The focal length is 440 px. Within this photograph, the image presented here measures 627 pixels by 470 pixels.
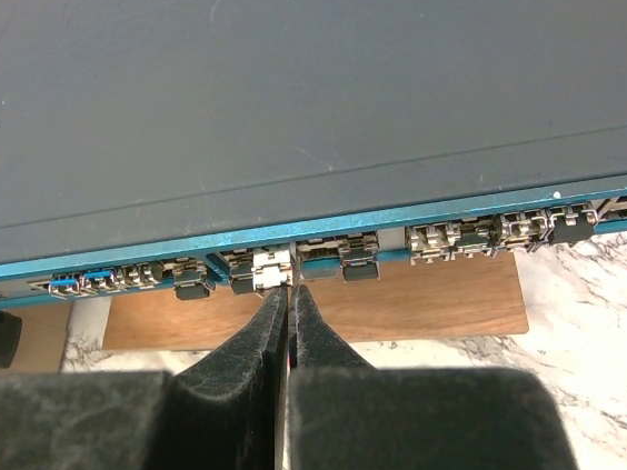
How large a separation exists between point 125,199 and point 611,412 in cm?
40.5

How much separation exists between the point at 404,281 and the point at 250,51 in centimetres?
30.3

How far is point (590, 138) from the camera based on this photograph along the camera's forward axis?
133 mm

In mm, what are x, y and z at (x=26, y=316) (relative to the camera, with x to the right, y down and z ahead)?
(-301, 85, 448)

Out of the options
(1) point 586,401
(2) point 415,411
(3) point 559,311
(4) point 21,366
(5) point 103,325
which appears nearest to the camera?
(2) point 415,411

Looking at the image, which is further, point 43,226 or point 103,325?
point 103,325

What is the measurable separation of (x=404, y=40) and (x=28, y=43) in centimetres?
18.1

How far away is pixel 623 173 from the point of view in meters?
0.128

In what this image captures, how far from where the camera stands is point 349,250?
15.9 cm

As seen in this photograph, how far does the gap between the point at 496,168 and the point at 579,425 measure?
32.9 cm

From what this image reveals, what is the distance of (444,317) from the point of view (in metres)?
0.408

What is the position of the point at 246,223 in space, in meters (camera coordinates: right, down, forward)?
(-0.023, -0.004, 0.147)

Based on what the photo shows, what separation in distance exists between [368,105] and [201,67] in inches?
2.90

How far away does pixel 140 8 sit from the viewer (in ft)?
0.664

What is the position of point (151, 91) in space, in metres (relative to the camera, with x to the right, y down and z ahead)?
(-0.067, -0.060, 0.180)

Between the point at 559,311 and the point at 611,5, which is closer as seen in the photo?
the point at 611,5

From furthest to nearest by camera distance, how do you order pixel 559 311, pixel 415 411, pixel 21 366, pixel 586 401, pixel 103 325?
pixel 103 325 > pixel 21 366 > pixel 559 311 > pixel 586 401 > pixel 415 411

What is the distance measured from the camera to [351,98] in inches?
6.20

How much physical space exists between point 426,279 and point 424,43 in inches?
11.65

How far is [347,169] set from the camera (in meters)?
0.147

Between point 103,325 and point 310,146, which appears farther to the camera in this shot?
point 103,325

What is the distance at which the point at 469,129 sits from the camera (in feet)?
0.469

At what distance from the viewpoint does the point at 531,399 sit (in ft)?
0.110
